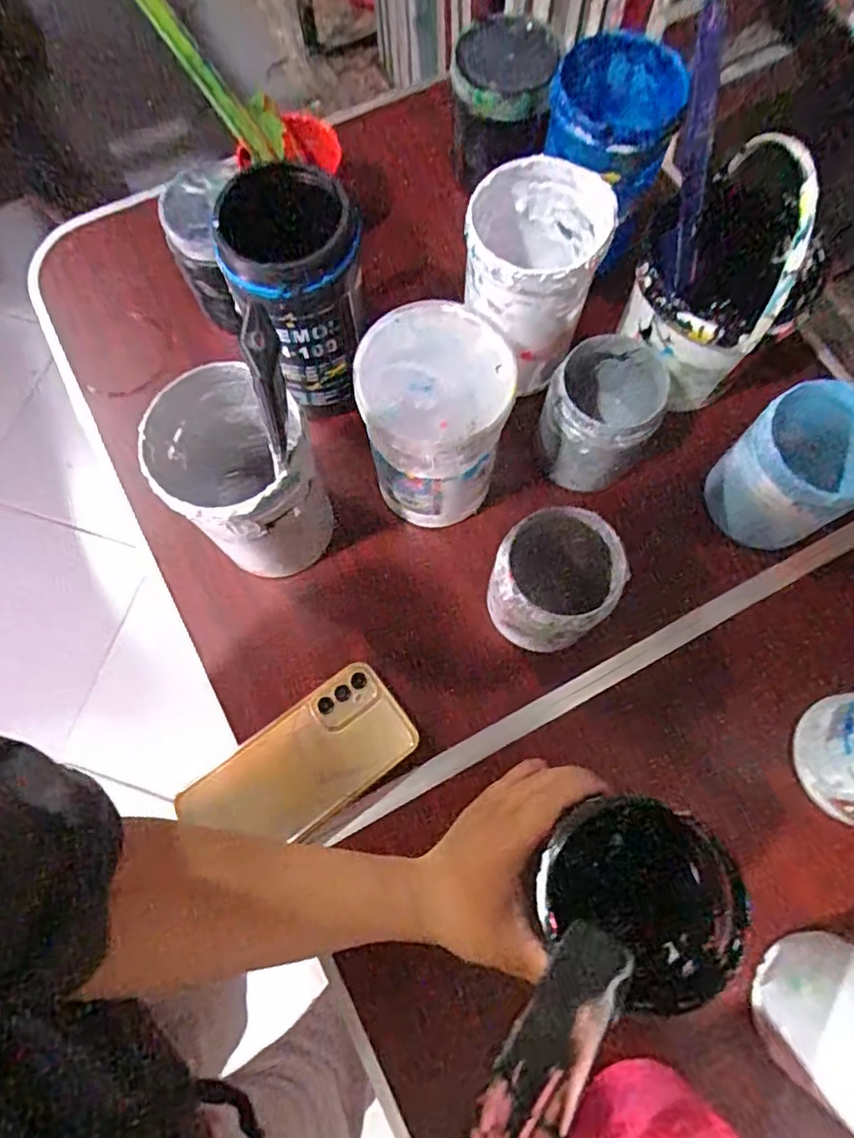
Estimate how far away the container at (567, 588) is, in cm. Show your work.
Edge pixels: (557, 507), (557, 652)
Physical size across the line of sight ~ 10.2 cm
Apparent size = 652 - 507 = 145 px
Focal length ~ 630 px
Distance from the camera = focal length * physical size / apparent size = 630 * 10.2 / 145 = 44.3 cm
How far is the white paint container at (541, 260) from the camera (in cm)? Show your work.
Edge pixels: (604, 180), (518, 397)
Physical size across the line of sight ~ 17.6 cm
Apparent size = sqrt((604 - 518)**2 + (397 - 180)**2) = 233 px
Distance from the camera = focal length * physical size / apparent size = 630 * 17.6 / 233 = 47.6 cm
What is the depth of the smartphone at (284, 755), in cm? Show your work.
Edge pixels: (182, 822), (378, 675)
Physical size across the line of sight ~ 17.3 cm
Apparent size = sqrt((378 - 182)**2 + (822 - 675)**2) = 245 px
Distance from the camera = focal length * physical size / apparent size = 630 * 17.3 / 245 = 44.5 cm
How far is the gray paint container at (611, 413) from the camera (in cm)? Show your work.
Edge pixels: (601, 334), (601, 490)
Physical size across the line of sight ~ 11.8 cm
Apparent size = 490 - 334 = 156 px
Distance from the camera = focal length * physical size / apparent size = 630 * 11.8 / 156 = 47.7 cm
